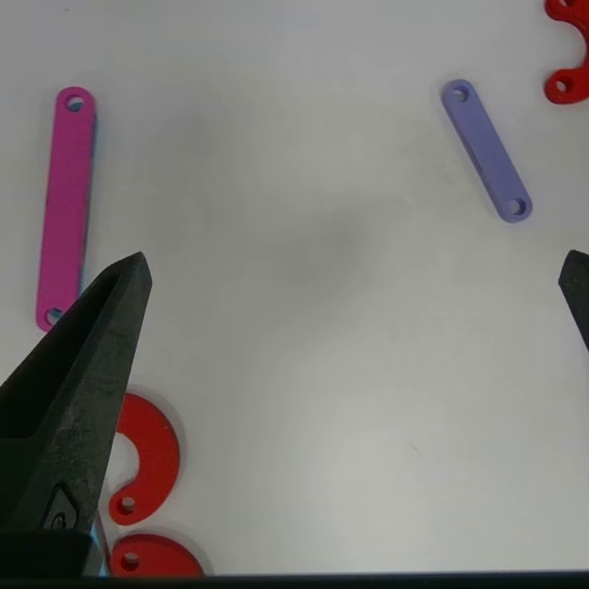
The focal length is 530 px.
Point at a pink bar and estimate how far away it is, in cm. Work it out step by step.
Position in the image: (74, 103)
Endpoints: (45, 207), (87, 211)
Apparent span = sqrt((87 - 45)**2 + (211 - 207)**2) = 42 px
Physical span ~ 2.2 cm
Distance from the camera = focal length * physical span / apparent span = 530 * 2.2 / 42 = 27.8 cm
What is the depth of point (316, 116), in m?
0.298
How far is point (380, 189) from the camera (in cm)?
29.8
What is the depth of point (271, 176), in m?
0.295
